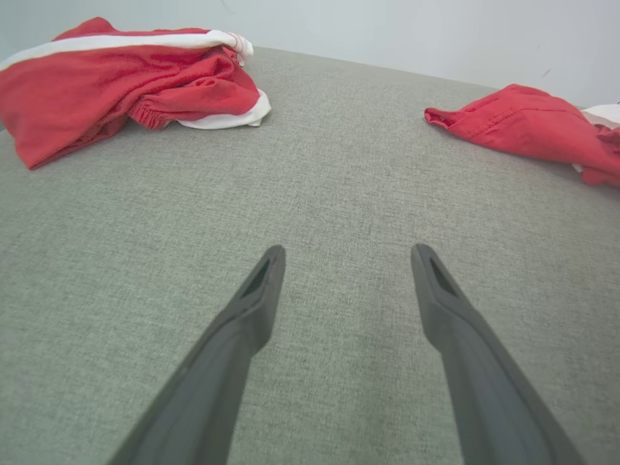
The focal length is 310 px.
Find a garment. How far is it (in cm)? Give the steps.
Pixel: (520, 121)
Edges: (585, 181), (605, 126)
Size in the image = sqrt((605 - 585)^2 + (181 - 126)^2) = 59 px
Real size ≈ 4.1 cm
Depth = focal length * real size / size in the image = 310 * 4.1 / 59 = 21.5 cm
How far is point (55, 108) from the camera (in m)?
0.203
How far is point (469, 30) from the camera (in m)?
0.519
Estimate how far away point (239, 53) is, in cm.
24.0
